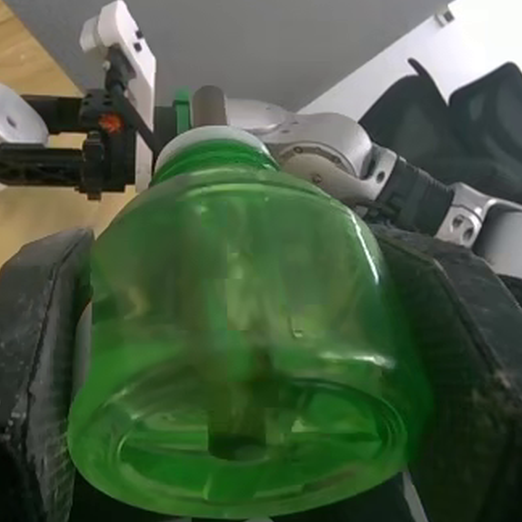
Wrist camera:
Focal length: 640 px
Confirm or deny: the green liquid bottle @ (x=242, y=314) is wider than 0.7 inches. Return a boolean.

True

